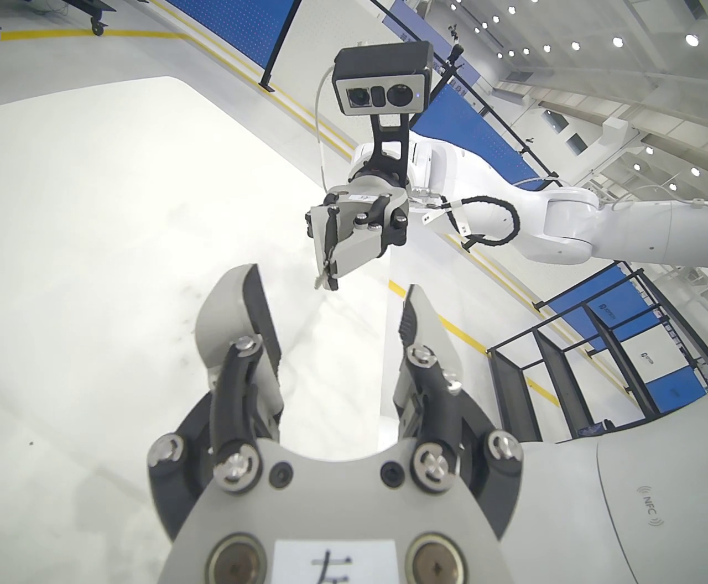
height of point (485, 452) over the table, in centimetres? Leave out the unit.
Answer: 23.0
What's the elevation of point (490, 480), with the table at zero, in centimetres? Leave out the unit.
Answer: 22.9
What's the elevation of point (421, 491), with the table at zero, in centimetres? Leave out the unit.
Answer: 22.5
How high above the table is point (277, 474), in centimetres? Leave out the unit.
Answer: 20.3
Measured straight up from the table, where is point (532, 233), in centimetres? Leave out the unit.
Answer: 25.3
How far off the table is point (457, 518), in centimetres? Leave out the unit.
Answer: 22.9
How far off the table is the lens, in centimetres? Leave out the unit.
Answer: 27.2
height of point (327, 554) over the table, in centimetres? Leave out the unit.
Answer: 21.4
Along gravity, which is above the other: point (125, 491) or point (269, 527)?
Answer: point (269, 527)
